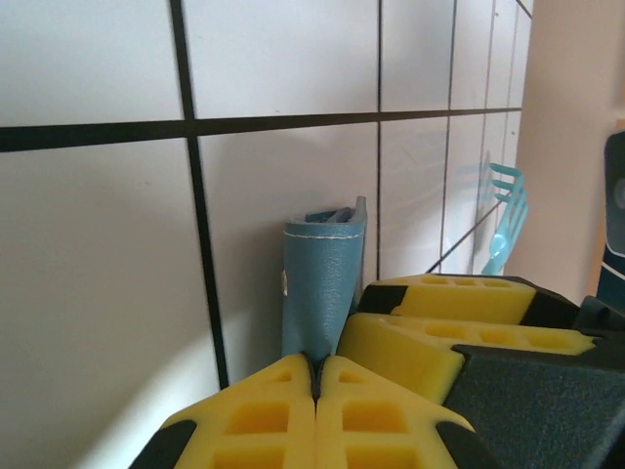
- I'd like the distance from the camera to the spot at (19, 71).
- Roughly 63 mm from the viewpoint.
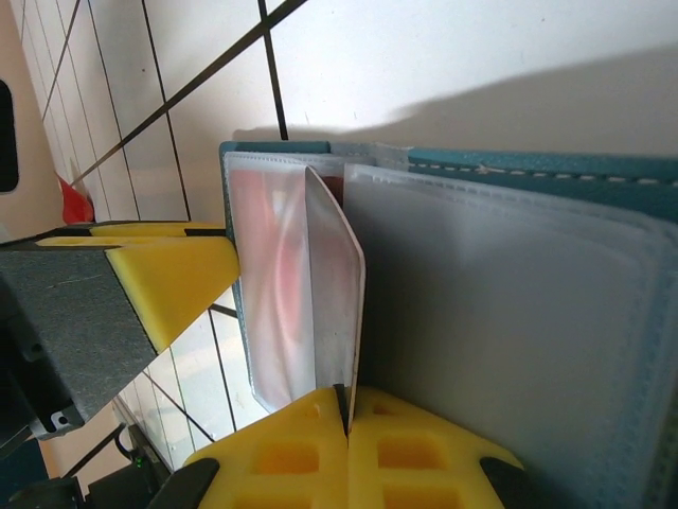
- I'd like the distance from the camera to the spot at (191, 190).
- Roughly 201 mm from the viewpoint.
